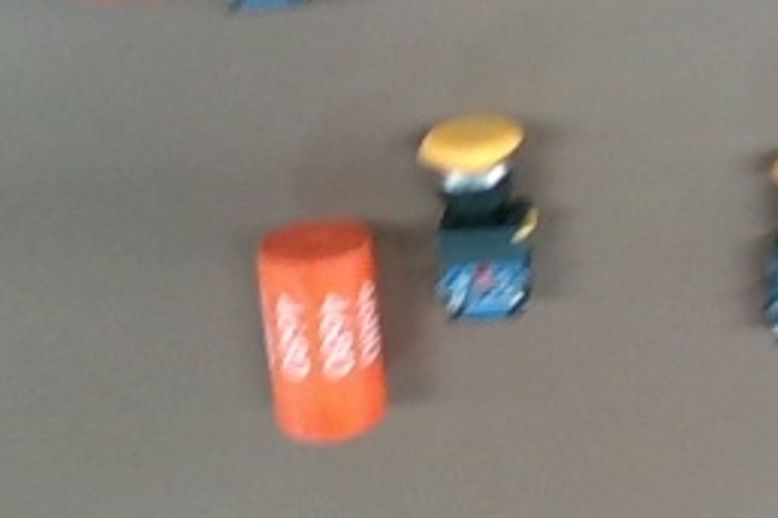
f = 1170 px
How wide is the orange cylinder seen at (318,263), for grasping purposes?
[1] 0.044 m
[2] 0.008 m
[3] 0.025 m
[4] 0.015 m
1
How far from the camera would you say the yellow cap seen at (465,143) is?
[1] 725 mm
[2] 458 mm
2
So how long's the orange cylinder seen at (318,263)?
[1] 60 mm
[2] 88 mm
2
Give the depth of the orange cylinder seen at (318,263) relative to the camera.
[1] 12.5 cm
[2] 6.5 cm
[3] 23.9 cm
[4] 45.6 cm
4
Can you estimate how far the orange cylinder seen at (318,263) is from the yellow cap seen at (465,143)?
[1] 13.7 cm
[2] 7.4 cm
2
